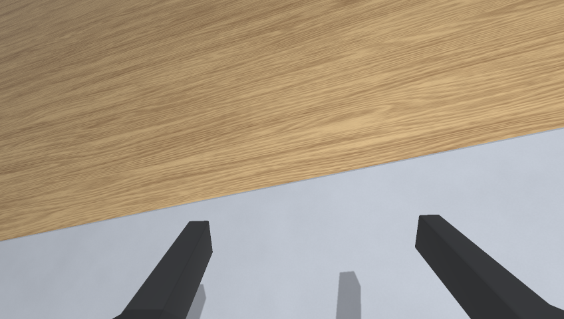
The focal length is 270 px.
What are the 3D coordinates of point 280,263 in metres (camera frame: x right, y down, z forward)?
(-0.001, 0.070, 0.178)

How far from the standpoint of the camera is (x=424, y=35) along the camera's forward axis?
1.251 metres

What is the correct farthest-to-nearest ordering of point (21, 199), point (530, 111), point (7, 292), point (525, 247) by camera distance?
1. point (21, 199)
2. point (530, 111)
3. point (7, 292)
4. point (525, 247)

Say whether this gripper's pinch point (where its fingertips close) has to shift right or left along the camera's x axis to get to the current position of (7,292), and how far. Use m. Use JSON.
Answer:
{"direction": "left", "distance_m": 0.247}

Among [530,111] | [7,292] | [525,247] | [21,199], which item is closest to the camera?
[525,247]

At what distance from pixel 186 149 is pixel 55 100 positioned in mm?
1283

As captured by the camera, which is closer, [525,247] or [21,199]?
[525,247]

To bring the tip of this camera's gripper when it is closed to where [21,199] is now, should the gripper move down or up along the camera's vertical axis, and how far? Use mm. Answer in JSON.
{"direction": "down", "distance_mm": 189}

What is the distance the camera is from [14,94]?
6.737 ft

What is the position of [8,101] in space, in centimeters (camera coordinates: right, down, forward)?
(-208.8, -44.4, 202.7)

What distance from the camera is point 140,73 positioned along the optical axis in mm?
1730

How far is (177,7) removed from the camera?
2.010m

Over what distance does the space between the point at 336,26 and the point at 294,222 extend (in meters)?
1.495

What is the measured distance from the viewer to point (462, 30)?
1206 mm

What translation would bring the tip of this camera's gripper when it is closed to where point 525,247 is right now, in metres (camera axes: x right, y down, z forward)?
(0.123, 0.020, 0.043)

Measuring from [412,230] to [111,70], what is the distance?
2.198m

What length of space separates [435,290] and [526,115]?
1.153 metres

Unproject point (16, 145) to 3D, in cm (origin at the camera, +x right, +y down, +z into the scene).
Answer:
(-172.0, -8.8, 172.0)

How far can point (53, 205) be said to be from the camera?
4.513 feet

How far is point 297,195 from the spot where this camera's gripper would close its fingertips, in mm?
94

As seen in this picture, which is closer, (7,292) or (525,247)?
(525,247)

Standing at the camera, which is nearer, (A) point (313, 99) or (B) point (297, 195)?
(B) point (297, 195)

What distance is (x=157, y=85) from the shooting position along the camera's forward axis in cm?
162.0

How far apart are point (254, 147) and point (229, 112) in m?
0.274

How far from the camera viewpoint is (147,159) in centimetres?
135.0

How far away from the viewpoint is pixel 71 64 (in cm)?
203.8

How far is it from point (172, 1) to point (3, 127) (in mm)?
1508
